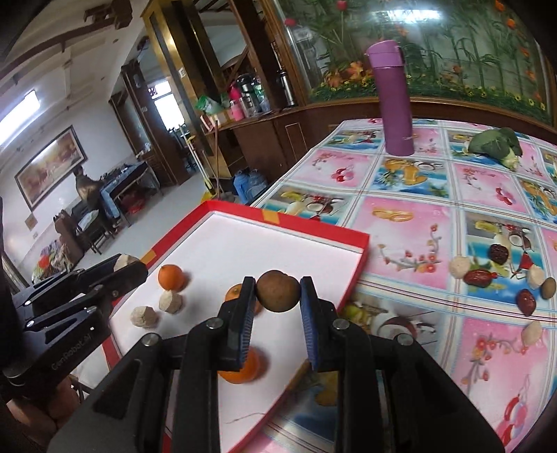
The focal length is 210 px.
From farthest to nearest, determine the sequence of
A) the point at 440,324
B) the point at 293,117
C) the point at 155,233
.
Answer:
the point at 155,233 > the point at 293,117 > the point at 440,324

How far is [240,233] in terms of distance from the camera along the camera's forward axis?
29.0 centimetres

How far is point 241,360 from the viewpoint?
0.224 ft

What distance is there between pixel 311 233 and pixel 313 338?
6.68 inches

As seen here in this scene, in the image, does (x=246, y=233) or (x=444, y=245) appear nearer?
(x=444, y=245)

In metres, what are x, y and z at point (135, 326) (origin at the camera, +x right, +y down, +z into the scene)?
(-0.177, 0.122, 0.207)

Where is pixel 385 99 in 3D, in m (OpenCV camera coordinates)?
(0.197, -0.234, 0.297)

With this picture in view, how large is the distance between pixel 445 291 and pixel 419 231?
0.276 ft

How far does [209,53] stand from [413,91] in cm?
190.7

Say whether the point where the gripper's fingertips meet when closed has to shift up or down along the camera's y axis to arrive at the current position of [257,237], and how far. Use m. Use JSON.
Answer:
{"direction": "up", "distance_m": 0.027}

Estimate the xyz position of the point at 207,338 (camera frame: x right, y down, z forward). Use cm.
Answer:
(-2.5, 4.0, 6.9)

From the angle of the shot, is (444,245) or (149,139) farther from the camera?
(149,139)

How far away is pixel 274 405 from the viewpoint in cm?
10.6

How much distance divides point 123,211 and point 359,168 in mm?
4013

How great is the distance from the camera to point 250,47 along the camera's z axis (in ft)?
3.679

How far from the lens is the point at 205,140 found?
1982 mm

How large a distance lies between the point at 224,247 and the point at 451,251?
274mm

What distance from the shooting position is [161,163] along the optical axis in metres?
3.311

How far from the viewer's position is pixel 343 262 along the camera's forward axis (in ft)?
0.681

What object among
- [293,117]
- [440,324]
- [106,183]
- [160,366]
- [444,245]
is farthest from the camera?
[106,183]

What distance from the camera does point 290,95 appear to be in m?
1.358

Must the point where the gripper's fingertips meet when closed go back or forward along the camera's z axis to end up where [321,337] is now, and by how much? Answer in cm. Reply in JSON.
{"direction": "back", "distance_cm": 5.5}

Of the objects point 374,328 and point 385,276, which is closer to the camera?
point 374,328

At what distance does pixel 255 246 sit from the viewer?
26.3 cm

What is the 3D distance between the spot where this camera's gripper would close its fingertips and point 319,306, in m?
0.041

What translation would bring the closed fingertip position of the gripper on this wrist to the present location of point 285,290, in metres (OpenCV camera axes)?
(0.004, -0.004, -0.016)

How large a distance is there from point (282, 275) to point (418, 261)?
5.96 inches
